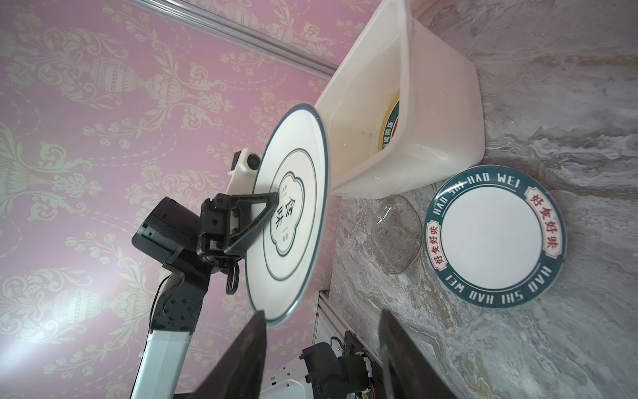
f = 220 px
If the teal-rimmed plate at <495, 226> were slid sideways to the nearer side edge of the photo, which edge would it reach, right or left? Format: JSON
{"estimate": "right"}
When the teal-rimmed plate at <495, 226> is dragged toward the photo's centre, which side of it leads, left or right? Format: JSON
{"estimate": "left"}
